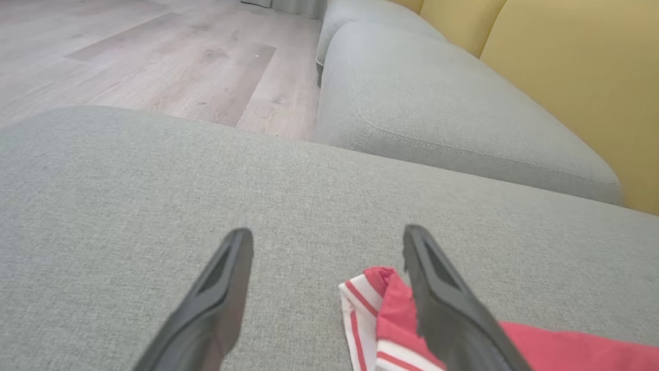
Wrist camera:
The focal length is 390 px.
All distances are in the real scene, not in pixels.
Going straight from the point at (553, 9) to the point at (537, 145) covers 730 mm.
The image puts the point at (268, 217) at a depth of 303 mm.
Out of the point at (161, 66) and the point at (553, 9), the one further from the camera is the point at (161, 66).
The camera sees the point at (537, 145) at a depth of 726 mm.
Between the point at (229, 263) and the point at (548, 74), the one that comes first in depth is the point at (229, 263).
